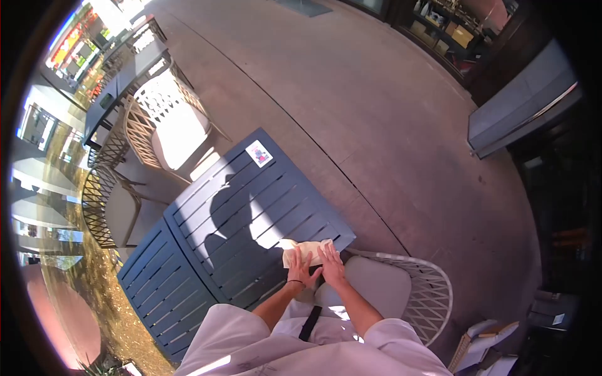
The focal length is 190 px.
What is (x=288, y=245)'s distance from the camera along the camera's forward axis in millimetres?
735

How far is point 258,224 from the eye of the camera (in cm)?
77.5

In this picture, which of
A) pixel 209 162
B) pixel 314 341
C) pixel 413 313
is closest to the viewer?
pixel 314 341

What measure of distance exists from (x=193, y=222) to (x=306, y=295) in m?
0.667

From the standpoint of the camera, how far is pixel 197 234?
762mm

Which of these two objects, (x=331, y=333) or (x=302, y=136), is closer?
(x=331, y=333)

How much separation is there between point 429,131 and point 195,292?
7.696 ft

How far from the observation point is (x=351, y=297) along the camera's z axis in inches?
19.02

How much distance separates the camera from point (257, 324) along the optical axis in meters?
0.326

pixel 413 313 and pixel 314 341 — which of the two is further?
pixel 413 313

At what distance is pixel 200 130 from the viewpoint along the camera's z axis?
1166 mm

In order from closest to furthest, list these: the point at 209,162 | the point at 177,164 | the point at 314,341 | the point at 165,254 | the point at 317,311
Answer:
the point at 314,341 → the point at 317,311 → the point at 165,254 → the point at 177,164 → the point at 209,162

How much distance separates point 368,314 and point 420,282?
0.727 m

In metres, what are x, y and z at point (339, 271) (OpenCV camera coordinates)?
(0.121, 0.281, 0.643)

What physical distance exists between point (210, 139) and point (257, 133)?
1.089m

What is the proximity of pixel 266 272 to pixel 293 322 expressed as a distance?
261 mm

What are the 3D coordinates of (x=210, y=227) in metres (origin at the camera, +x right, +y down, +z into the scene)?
(-0.421, 0.150, 0.770)

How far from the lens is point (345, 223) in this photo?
788 millimetres

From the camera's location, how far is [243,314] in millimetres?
343

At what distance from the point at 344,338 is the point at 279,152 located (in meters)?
0.772

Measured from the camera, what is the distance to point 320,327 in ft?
1.563

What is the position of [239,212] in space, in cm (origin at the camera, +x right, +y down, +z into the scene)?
(-27.9, 8.0, 78.1)

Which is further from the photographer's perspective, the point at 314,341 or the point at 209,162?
the point at 209,162
